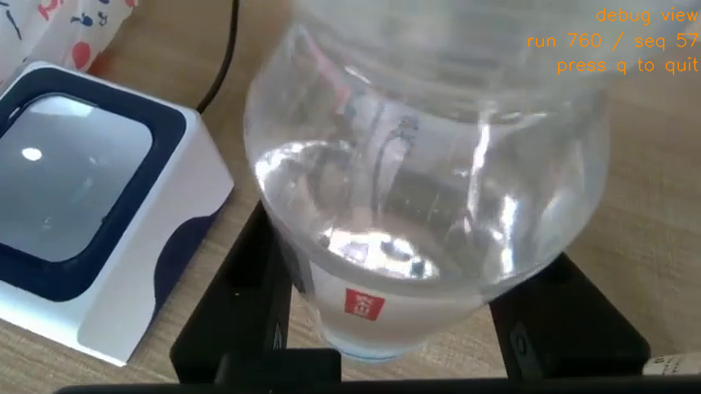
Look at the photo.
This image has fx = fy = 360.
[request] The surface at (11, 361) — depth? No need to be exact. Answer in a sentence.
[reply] It's about 17 centimetres away.
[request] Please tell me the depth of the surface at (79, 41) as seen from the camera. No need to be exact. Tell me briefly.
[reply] Depth: 24 centimetres.
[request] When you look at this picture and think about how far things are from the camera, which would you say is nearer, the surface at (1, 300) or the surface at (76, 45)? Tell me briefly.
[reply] Going with the surface at (1, 300).
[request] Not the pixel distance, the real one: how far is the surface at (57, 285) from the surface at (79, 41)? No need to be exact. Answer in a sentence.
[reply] I'd say 19 centimetres.
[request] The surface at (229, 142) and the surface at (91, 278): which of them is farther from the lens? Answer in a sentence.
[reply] The surface at (229, 142) sits farther back.
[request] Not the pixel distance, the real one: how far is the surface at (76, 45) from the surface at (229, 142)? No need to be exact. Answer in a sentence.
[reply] They're about 12 centimetres apart.
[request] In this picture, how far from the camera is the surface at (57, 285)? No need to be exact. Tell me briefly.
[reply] About 14 centimetres from the camera.
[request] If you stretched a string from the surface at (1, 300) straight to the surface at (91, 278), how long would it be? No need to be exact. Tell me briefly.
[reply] Around 3 centimetres, point to point.
